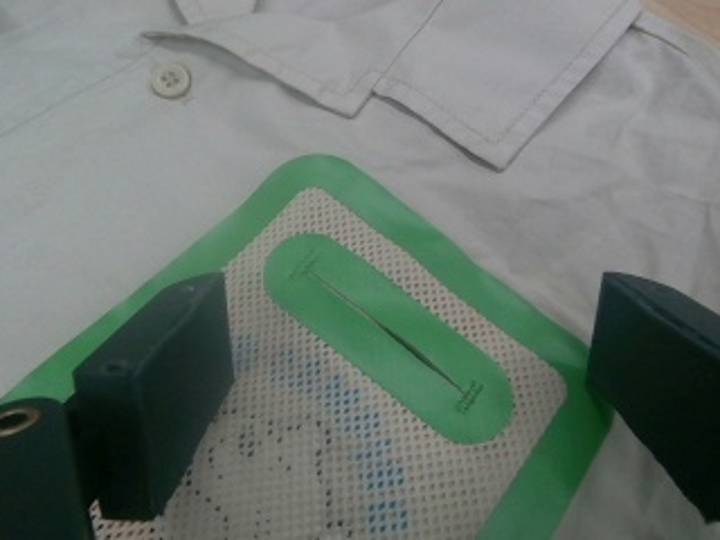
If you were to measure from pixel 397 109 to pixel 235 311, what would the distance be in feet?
0.224

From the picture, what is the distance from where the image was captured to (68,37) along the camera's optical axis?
15.0 cm

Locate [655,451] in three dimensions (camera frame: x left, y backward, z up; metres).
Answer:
(-0.044, -0.071, -0.027)

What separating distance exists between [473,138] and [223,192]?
64mm

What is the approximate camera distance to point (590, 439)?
92mm

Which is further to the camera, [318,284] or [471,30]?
[471,30]

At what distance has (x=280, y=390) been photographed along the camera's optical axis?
0.097m

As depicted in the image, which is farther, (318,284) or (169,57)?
(169,57)

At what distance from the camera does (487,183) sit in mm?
119

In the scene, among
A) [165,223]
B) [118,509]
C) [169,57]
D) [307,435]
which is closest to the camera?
[118,509]

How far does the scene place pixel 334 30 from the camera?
14.4 cm

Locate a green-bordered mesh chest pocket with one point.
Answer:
[390, 338]

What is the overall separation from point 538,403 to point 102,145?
0.393 ft

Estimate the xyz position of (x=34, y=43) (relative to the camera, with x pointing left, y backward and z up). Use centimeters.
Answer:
(9.8, -14.9, 6.8)

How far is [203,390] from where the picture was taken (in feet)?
0.249

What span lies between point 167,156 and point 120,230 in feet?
0.076

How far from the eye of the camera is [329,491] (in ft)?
0.289

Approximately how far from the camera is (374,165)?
12.1cm
